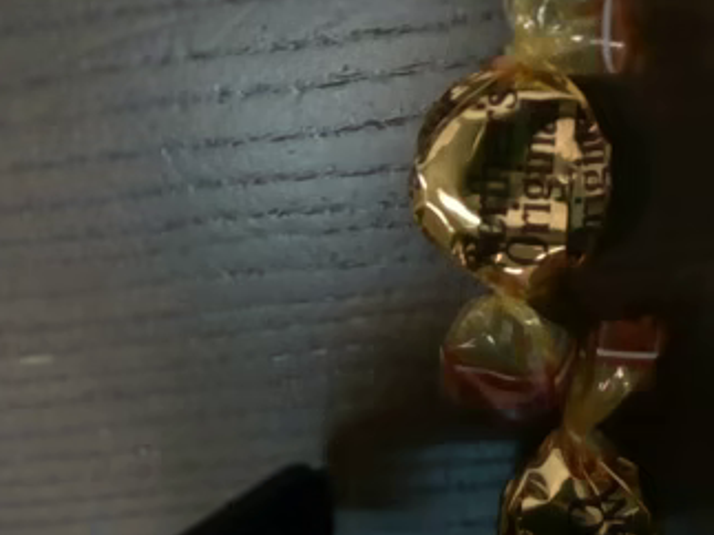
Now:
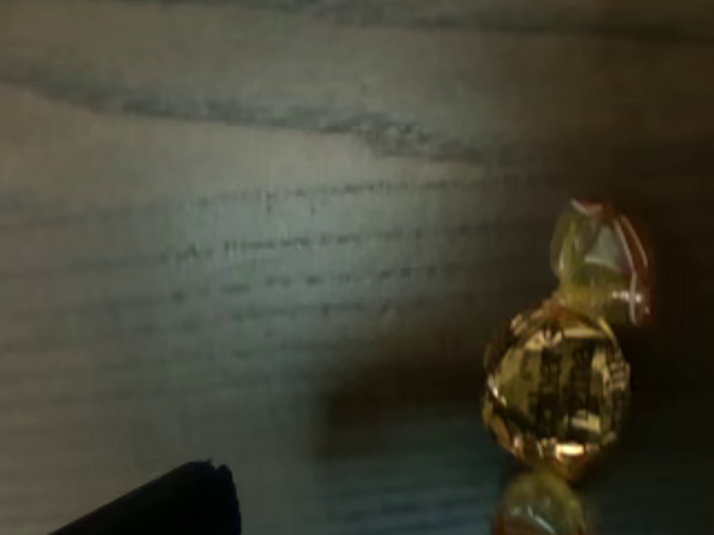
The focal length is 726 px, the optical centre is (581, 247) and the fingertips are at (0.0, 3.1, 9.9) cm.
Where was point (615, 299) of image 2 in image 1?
[586, 46]
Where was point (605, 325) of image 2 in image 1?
[572, 85]
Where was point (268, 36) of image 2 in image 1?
out of view
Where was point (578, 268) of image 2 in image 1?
[538, 8]
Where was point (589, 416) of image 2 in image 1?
[552, 206]
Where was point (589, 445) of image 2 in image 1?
[553, 247]
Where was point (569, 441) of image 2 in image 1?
[525, 243]
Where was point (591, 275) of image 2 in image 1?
[554, 15]
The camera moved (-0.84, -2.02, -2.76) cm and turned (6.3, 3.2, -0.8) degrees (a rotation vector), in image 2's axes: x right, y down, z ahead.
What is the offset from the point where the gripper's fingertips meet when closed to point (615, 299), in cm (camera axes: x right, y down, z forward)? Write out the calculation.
In image 1: (586, 46)
Lens distortion: small
Without the rotation = (586, 46) rotated by (-6.3, -3.2, 0.8) degrees = (548, 129)
Disparity in y = 129 - 299 = -170 px
Pixels from centre = 129 - 247 = -118 px
Depth = (focal length * move down - pixels from centre * move ahead) / disparity = (726 * (-2.02) - (-118) * (-2.76)) / (-170) = (-1466.52 - 325.68) / (-170) = -1792.2 / (-170) = 10.5 cm
Right of the camera = (x - centre x) * depth / focal length = (615 - 581) * 10.5 / 726 = 0.5 cm
Down from the camera = (y - centre y) * depth / focal length = (299 - 247) * 10.5 / 726 = 0.8 cm
From the fingertips = (right, down, depth) - fingertips = (0.5, 0.8, 10.5) - (0.0, 3.1, 9.9) = (0.5, -2.3, 0.6) cm
Between the fingers? no
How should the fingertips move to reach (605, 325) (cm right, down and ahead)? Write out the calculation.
In image 1: (572, 85)
Lens distortion: small
Without the rotation = (572, 85) rotated by (-6.3, -3.2, 0.8) degrees = (534, 166)
Disparity in y = 166 - 325 = -159 px
Pixels from centre = 166 - 247 = -81 px
Depth = (focal length * move down - pixels from centre * move ahead) / disparity = (726 * (-2.02) - (-81) * (-2.76)) / (-159) = (-1466.52 - 223.56) / (-159) = -1690.08 / (-159) = 10.6 cm
Right of the camera = (x - centre x) * depth / focal length = (605 - 581) * 10.6 / 726 = 0.4 cm
Down from the camera = (y - centre y) * depth / focal length = (325 - 247) * 10.6 / 726 = 1.1 cm
From the fingertips = (right, down, depth) - fingertips = (0.4, 1.1, 10.6) - (0.0, 3.1, 9.9) = (0.4, -2.0, 0.7) cm
Between the fingers? maybe
